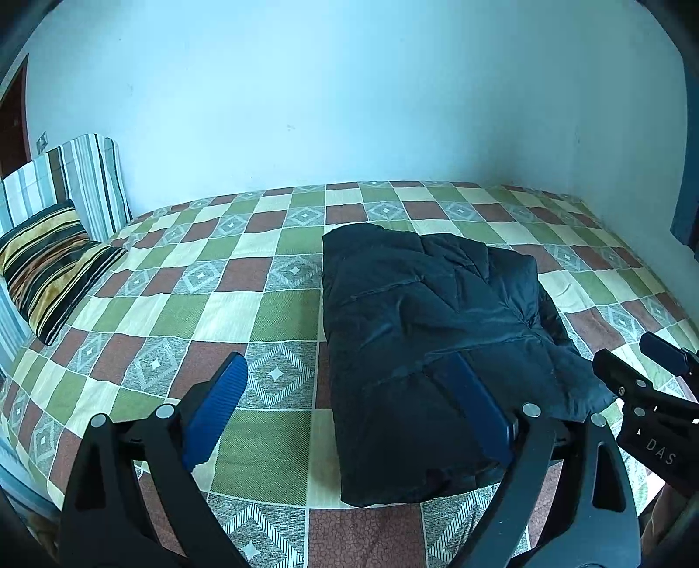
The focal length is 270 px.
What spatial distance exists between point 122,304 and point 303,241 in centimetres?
43.4

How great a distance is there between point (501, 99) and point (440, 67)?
0.783 ft

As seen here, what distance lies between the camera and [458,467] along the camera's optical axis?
129 millimetres

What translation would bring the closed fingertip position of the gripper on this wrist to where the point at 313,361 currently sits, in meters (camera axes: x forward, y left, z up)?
(0.201, 0.046, -0.066)

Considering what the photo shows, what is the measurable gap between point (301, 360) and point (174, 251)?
1.640ft

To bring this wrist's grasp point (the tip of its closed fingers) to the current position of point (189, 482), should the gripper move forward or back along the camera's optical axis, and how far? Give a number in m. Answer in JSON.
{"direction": "back", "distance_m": 0.087}

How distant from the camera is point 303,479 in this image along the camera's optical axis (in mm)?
204

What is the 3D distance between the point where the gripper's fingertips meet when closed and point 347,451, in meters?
0.097

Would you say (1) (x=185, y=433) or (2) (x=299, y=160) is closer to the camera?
(1) (x=185, y=433)

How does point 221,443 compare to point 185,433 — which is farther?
point 221,443

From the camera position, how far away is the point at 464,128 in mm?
729

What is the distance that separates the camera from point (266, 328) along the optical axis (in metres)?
0.380

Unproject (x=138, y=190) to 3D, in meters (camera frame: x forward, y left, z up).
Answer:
(0.837, 0.893, 0.394)

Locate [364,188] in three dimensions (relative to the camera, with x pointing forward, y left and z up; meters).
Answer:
(0.778, -0.045, 0.286)

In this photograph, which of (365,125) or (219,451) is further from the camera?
(365,125)

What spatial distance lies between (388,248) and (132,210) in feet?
3.934

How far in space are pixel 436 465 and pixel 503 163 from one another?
985 millimetres

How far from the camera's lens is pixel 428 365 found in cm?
19.8

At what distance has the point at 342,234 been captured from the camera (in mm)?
385

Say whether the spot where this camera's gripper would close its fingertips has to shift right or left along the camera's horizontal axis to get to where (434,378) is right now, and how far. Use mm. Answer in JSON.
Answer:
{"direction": "right", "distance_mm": 64}

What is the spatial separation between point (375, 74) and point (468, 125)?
346mm

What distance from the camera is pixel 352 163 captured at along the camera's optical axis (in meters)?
0.820

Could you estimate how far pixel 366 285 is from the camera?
0.288 meters

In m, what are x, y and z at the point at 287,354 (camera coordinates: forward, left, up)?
(0.342, 0.081, -0.094)

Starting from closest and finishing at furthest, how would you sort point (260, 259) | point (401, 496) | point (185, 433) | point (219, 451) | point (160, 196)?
point (185, 433), point (401, 496), point (219, 451), point (260, 259), point (160, 196)

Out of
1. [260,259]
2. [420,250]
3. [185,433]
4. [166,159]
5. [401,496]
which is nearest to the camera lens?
[185,433]

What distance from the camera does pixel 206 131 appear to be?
73.2cm
